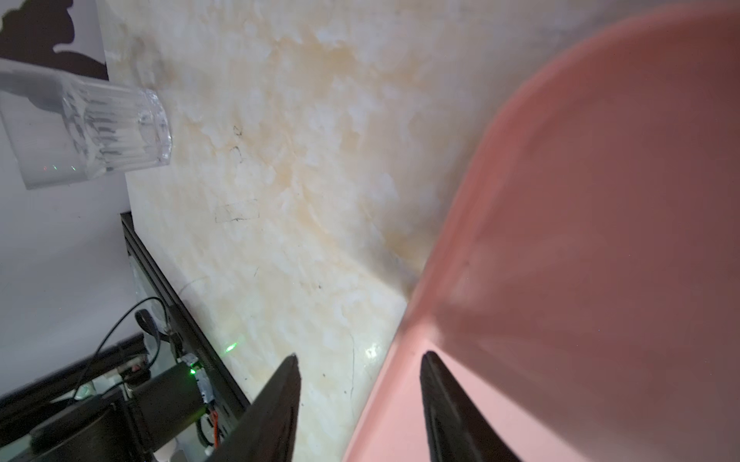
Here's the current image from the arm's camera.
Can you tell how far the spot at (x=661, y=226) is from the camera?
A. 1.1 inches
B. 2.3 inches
B
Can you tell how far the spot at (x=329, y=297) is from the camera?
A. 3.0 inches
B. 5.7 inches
B
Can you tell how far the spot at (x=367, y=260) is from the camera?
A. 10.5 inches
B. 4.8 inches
B
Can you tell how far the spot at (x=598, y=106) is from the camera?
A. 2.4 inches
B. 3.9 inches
A
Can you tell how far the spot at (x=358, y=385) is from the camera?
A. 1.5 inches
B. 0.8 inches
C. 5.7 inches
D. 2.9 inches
C
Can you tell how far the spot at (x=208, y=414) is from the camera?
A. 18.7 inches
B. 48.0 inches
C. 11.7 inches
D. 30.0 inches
C
